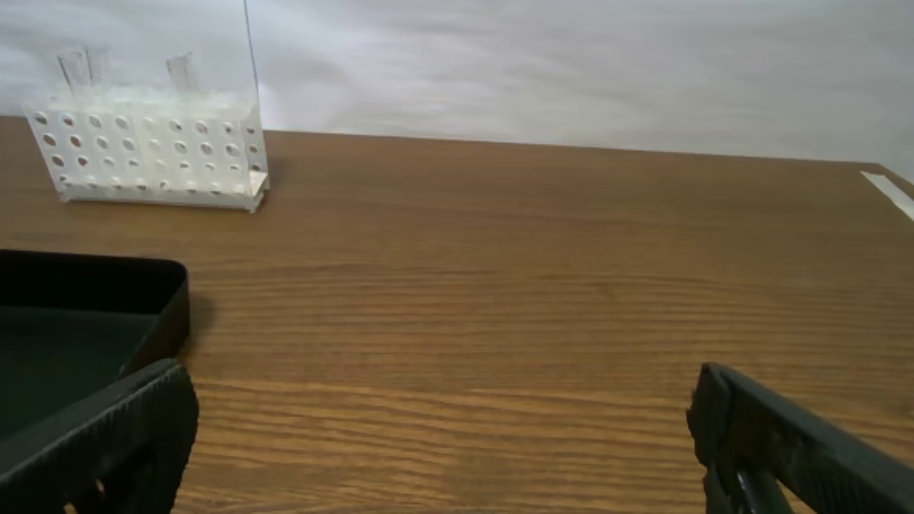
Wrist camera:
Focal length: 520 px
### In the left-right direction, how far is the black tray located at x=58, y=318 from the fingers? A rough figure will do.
257 mm left

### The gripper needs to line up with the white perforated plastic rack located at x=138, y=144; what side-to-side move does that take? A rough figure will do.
264 mm left

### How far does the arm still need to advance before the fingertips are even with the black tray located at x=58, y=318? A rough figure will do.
approx. 193 mm

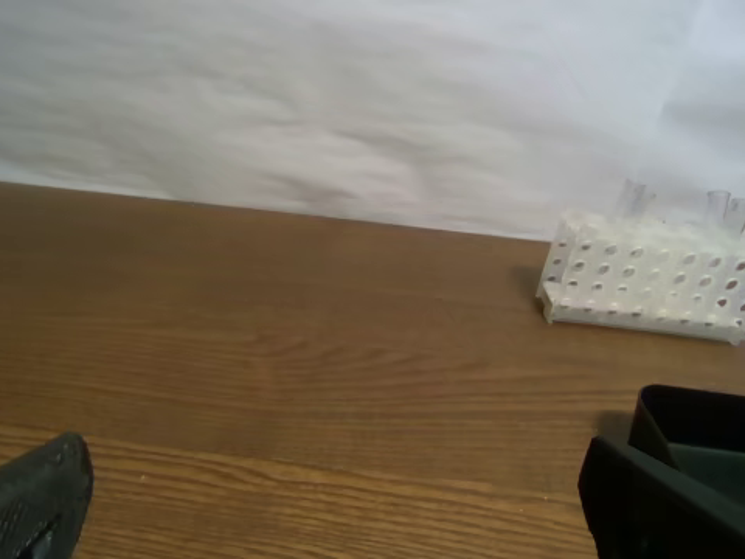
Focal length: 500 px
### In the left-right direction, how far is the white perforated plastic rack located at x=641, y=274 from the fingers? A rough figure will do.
247 mm right

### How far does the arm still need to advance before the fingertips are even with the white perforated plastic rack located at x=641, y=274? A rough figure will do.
approx. 337 mm

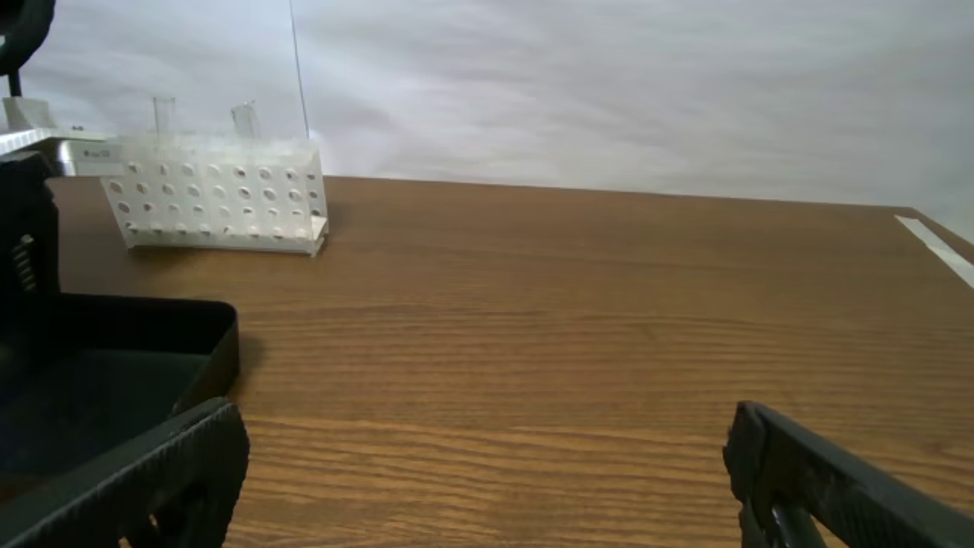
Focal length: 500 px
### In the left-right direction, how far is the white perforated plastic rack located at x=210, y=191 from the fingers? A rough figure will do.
247 mm left

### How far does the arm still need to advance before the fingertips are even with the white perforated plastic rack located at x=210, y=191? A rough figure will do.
approx. 341 mm

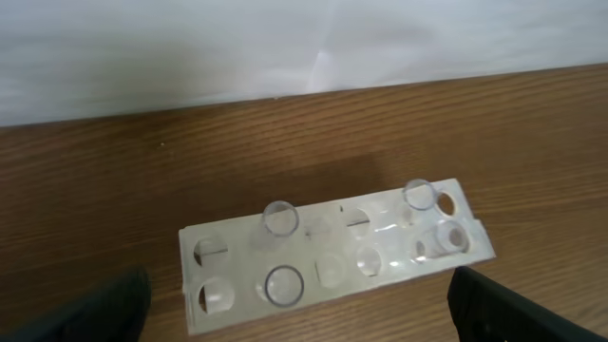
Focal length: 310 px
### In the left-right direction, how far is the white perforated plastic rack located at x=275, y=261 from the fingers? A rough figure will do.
16 mm left

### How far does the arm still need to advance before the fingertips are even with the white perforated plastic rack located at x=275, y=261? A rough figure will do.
approx. 57 mm

